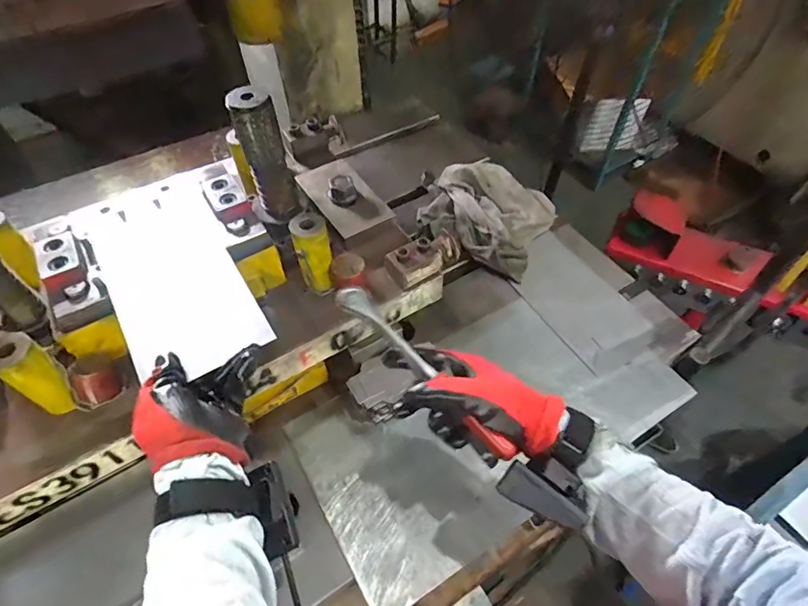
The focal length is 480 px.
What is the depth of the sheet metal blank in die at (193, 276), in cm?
50.5
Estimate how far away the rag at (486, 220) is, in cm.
82.4
